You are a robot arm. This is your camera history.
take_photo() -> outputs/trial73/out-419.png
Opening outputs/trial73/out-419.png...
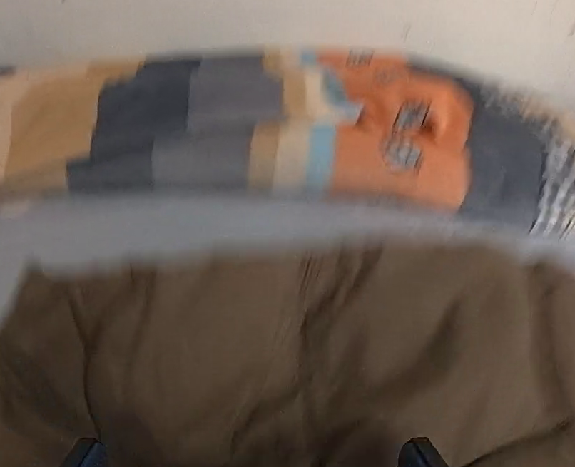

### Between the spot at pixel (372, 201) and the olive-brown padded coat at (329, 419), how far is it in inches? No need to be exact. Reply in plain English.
The direct distance between the olive-brown padded coat at (329, 419) and the spot at pixel (372, 201) works out to 16in.

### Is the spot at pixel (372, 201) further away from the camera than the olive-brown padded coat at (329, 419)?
Yes

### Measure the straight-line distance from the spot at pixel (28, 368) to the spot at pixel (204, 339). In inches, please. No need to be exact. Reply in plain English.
The actual distance between the spot at pixel (28, 368) and the spot at pixel (204, 339) is close to 3in.

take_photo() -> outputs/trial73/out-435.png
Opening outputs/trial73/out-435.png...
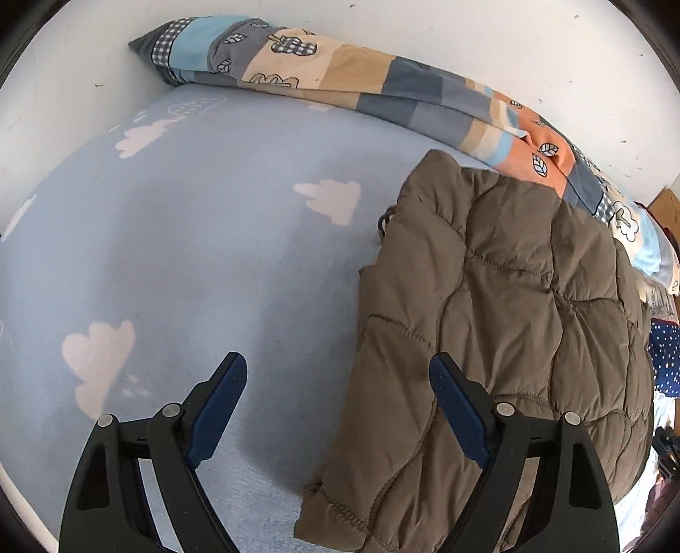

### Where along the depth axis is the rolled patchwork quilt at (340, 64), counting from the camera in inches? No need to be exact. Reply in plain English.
In camera coordinates, the rolled patchwork quilt at (340, 64) has a depth of 15in.

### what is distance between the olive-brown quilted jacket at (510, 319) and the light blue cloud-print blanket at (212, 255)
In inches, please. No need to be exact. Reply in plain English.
The straight-line distance between the olive-brown quilted jacket at (510, 319) and the light blue cloud-print blanket at (212, 255) is 10in.

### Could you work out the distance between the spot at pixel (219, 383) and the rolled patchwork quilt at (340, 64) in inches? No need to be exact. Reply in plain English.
The straight-line distance between the spot at pixel (219, 383) and the rolled patchwork quilt at (340, 64) is 22in.

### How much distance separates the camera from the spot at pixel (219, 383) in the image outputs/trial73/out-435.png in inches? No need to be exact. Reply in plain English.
The estimated depth of the spot at pixel (219, 383) in the image outputs/trial73/out-435.png from the camera is 3in.

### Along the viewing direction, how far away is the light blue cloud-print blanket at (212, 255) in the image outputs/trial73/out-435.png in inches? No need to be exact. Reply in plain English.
The image puts the light blue cloud-print blanket at (212, 255) in the image outputs/trial73/out-435.png at a depth of 9in.

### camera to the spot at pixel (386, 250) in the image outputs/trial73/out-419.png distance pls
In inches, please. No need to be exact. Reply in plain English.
The depth at the spot at pixel (386, 250) in the image outputs/trial73/out-419.png is 7in.

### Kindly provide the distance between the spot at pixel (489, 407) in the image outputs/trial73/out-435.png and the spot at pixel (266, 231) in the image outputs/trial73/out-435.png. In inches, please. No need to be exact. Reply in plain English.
The distance separating the spot at pixel (489, 407) in the image outputs/trial73/out-435.png and the spot at pixel (266, 231) in the image outputs/trial73/out-435.png is roughly 9in.

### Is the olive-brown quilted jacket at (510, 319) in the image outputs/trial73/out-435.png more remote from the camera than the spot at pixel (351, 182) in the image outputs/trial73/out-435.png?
No

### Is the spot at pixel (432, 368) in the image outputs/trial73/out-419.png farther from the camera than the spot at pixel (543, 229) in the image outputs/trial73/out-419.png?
No

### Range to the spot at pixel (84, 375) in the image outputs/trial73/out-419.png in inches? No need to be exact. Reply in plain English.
The spot at pixel (84, 375) in the image outputs/trial73/out-419.png is at a depth of 6in.

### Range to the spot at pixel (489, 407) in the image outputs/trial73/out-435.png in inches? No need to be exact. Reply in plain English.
The camera sees the spot at pixel (489, 407) in the image outputs/trial73/out-435.png at a depth of 3in.

